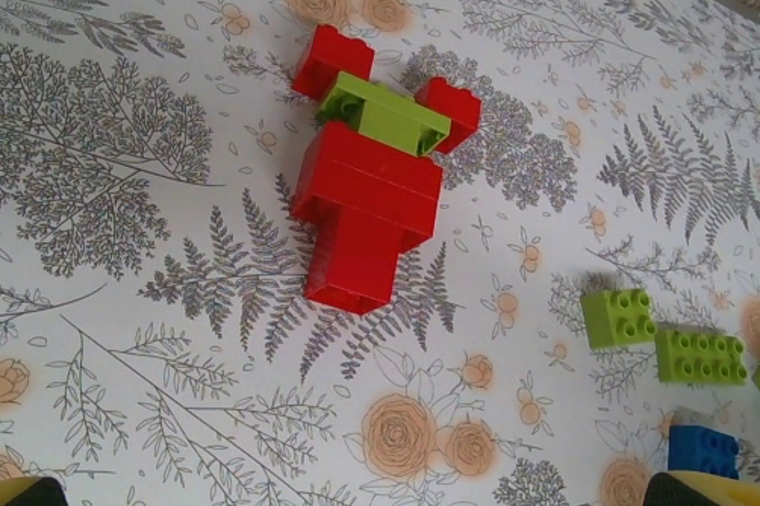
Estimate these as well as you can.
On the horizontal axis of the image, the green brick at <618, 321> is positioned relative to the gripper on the right.
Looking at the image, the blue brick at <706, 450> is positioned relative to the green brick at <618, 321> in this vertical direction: down.
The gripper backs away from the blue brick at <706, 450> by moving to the left.
